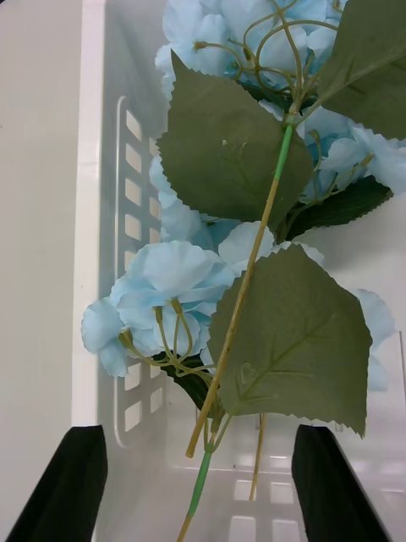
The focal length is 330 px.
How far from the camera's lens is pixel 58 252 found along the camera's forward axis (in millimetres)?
325

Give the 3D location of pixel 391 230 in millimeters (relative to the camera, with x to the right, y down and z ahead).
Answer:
(151, -32, 262)

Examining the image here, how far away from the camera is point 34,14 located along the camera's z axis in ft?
1.20

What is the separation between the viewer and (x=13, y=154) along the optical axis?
350 mm

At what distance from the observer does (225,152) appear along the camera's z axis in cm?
17.1

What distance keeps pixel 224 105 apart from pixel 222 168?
0.03 m

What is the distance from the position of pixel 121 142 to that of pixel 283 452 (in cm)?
25.8

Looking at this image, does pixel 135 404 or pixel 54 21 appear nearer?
pixel 135 404

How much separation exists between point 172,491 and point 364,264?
0.721 ft

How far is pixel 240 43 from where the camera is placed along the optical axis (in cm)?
19.8

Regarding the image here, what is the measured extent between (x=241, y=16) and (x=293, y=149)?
0.09 meters

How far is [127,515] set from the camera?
0.603 ft

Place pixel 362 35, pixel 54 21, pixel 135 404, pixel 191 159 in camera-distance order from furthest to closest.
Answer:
pixel 54 21 → pixel 135 404 → pixel 191 159 → pixel 362 35

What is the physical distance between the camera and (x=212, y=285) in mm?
171

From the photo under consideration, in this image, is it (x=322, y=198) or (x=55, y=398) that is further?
(x=55, y=398)

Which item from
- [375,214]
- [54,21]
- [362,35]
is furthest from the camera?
[54,21]

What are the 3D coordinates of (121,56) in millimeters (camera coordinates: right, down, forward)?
(-55, -148, 225)

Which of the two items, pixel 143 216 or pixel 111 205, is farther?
pixel 143 216

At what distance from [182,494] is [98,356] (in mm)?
120

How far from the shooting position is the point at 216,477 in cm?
24.6

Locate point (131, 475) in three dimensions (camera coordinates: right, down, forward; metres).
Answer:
(-0.043, 0.126, 0.203)

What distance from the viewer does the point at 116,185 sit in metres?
0.21

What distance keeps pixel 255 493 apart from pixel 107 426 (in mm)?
120
